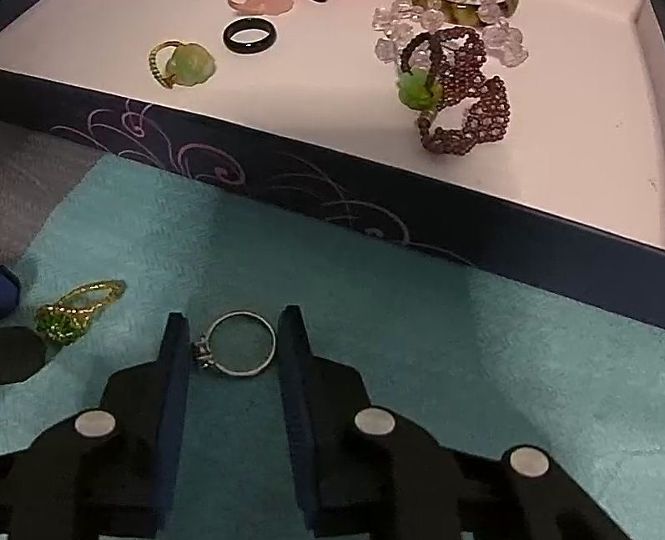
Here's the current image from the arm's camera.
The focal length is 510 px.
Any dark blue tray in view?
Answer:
yes
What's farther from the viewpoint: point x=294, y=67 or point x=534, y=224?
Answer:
Point x=294, y=67, it's more distant.
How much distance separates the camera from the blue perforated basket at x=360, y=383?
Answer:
I can't tell, because I don't see any blue perforated basket.
